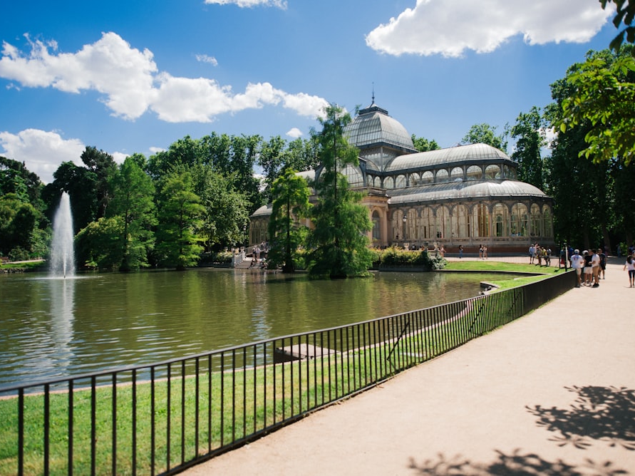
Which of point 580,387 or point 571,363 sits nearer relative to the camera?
point 580,387

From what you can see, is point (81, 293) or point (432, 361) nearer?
point (432, 361)

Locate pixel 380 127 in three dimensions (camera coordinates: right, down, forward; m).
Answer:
(8.41, -14.77, 63.46)

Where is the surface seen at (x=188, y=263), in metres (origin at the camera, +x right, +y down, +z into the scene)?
(-12.99, 2.54, 47.40)

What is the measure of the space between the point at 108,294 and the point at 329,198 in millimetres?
16052

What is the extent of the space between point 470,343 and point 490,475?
593 centimetres

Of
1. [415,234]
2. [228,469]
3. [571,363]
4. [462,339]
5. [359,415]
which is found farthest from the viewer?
[415,234]

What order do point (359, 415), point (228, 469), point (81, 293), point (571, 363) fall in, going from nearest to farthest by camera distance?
1. point (228, 469)
2. point (359, 415)
3. point (571, 363)
4. point (81, 293)

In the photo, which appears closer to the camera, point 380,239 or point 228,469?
point 228,469

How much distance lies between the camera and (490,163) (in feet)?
175

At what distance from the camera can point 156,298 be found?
2079 cm

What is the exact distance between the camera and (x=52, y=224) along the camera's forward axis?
68.6 metres

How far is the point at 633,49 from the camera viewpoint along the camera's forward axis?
5028 millimetres

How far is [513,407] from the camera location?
18.5ft

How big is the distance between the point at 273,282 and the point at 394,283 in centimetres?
761

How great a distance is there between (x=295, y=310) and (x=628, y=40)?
13270mm

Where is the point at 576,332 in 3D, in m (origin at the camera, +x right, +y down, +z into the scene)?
(5.62, 2.05, 10.34)

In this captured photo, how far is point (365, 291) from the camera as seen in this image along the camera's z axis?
891 inches

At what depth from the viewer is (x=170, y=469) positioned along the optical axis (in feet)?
13.3

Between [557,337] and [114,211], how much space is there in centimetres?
4604

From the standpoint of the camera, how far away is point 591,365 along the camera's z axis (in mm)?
7561

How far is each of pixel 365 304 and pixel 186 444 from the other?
1354 cm

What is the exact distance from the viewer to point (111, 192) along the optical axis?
65.9 m
